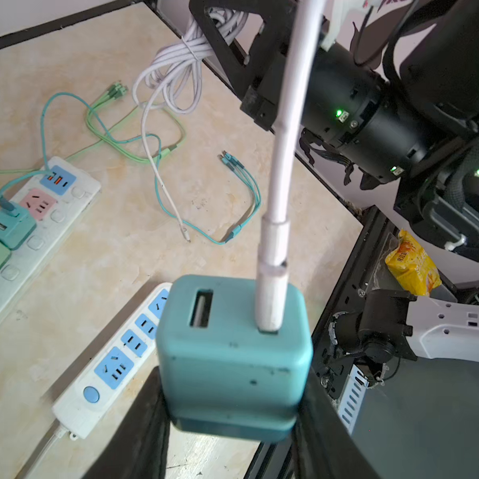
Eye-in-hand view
Towing the teal cube plug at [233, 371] and the long power strip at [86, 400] away from the lens together, is the long power strip the trailing one?
no
With the photo rotated by two full turns, is the long power strip to the left or right of the teal cube plug?
left
A pointer held at the teal cube plug should indicate the long power strip. Which way in the image does it aim horizontally, left or right?
left
